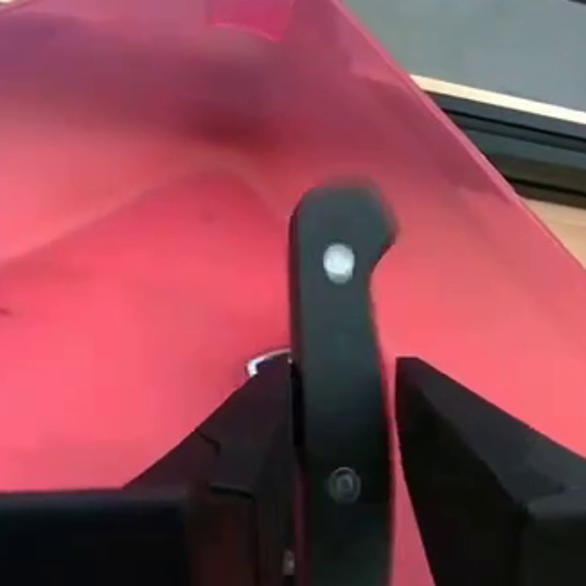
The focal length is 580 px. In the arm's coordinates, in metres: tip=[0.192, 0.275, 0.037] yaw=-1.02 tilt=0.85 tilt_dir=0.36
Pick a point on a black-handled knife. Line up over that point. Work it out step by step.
Black-handled knife: at (337, 317)
Where the gripper would land: (352, 388)
Offset right in the image ≈ -0.007 m
Offset up in the image ≈ 0.007 m
Image right, in the arm's axes = (cos(yaw), sin(yaw)) = (cos(-1.02), sin(-1.02)) = (0.523, -0.852)
Image up, in the arm's axes = (-sin(yaw), cos(yaw)) = (0.852, 0.523)
Move = offset right × image right + offset up × image up = -0.007 × (0.523, -0.852) + 0.007 × (0.852, 0.523) = (0.002, 0.010) m
New position = tip + move = (0.192, 0.275) + (0.002, 0.010) = (0.194, 0.285) m
Distance to move = √(0.002² + 0.010²) = 0.010 m
Lined up already (within 0.02 m)? 0.010 < 0.02, so yes
